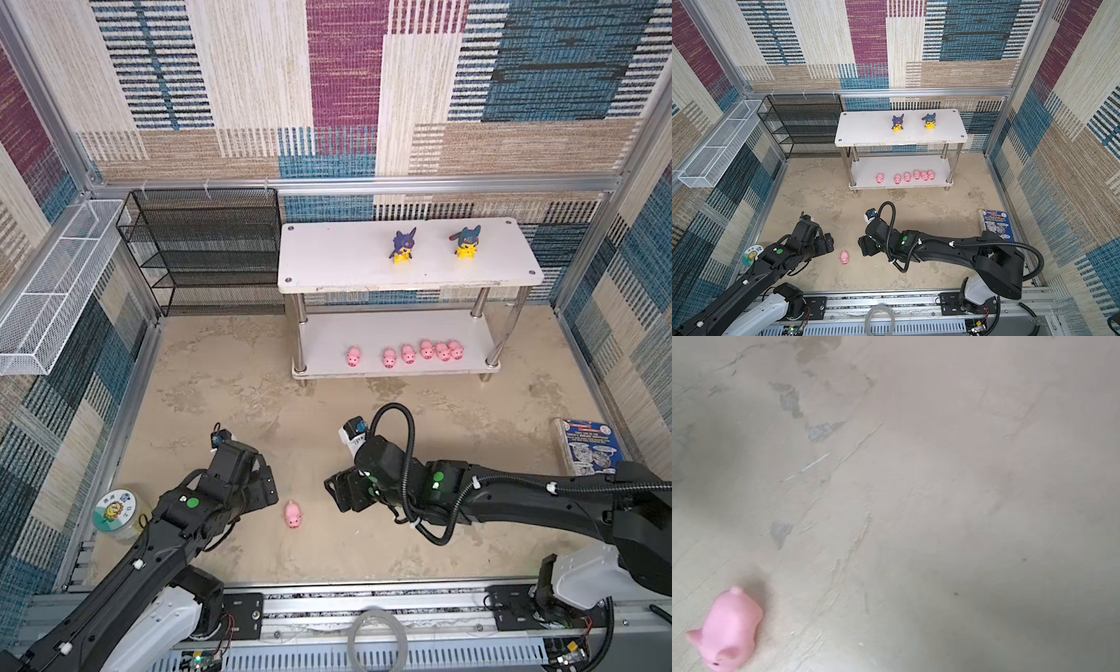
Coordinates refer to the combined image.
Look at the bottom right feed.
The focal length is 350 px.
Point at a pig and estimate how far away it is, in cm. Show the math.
Pixel: (727, 630)
Endpoints: (708, 614), (752, 652)
Apparent size = sqrt((752 - 708)^2 + (652 - 614)^2) = 58 px
True size ≈ 3.3 cm
Distance = focal length * true size / apparent size = 350 * 3.3 / 58 = 19.9 cm
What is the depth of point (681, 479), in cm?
27.0
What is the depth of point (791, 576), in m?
0.22
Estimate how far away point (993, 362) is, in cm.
21.0
